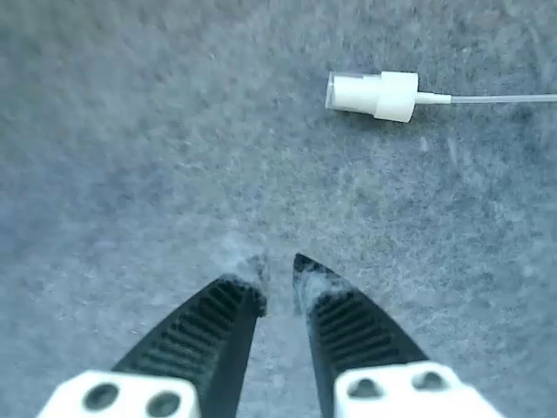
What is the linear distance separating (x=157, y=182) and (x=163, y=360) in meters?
0.15

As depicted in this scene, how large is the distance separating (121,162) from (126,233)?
1.65 inches

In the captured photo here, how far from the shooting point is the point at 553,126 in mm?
194

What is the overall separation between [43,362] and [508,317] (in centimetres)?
28.3

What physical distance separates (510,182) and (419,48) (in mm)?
82

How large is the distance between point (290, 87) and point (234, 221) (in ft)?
0.26

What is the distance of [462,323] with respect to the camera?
217 mm

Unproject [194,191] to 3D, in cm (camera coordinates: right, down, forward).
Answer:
(-4.8, -0.9, 22.3)

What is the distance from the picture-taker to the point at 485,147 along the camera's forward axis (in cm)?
20.0

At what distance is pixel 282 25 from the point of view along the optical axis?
8.03 inches

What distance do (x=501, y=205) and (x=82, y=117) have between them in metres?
0.23

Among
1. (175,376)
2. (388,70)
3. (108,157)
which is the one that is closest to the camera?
(175,376)

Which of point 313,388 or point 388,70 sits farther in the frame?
point 313,388

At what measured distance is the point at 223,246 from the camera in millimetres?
226

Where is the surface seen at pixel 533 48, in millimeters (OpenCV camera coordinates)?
(123, -77, 190)

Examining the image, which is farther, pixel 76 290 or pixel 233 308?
pixel 76 290

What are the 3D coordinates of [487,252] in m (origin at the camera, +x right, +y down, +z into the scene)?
(0.110, 0.024, 0.209)

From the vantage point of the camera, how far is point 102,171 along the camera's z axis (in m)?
0.23

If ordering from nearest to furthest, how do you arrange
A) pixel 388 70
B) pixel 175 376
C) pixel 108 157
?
1. pixel 175 376
2. pixel 388 70
3. pixel 108 157

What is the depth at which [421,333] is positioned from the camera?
221 mm

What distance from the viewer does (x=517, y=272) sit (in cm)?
20.9

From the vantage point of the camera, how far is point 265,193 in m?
0.22

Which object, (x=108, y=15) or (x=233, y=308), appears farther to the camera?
(x=108, y=15)
